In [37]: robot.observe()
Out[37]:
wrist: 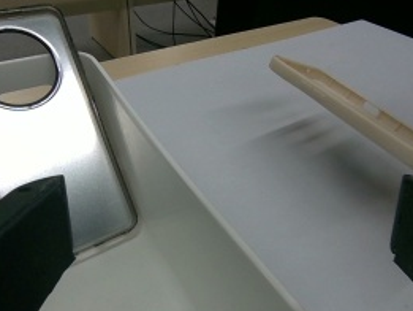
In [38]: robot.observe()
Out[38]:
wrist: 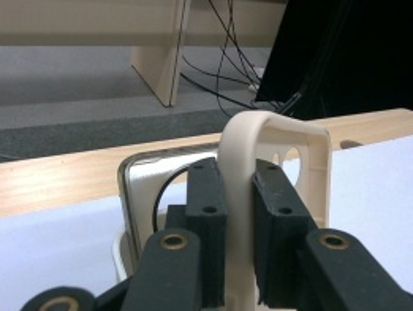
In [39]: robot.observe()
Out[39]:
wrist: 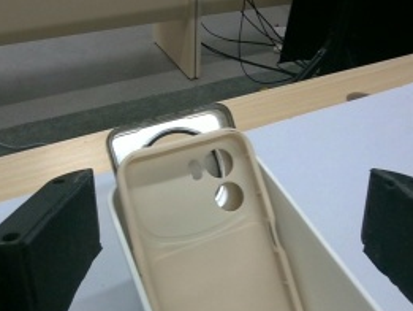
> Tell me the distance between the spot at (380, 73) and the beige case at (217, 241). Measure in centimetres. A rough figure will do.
50
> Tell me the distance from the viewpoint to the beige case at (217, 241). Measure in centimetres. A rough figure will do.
20
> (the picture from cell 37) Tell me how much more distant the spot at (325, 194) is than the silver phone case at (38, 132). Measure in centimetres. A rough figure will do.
6
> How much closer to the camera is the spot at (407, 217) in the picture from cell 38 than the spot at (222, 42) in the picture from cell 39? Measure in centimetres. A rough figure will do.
185
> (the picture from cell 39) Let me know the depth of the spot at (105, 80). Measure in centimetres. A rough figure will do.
185
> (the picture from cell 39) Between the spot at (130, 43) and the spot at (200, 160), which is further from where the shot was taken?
spot at (130, 43)
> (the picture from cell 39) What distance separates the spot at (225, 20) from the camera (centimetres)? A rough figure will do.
241
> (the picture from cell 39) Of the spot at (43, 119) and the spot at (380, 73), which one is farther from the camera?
spot at (43, 119)
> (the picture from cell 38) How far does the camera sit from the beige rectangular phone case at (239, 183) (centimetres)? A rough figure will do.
10
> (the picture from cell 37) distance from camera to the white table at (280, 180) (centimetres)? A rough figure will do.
30
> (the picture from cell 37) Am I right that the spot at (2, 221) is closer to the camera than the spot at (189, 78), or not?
Yes.
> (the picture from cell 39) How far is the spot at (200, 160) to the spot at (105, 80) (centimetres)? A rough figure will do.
178
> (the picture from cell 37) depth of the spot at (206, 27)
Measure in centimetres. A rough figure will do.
207
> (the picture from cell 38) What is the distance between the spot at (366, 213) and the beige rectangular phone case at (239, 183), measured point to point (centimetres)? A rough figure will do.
30
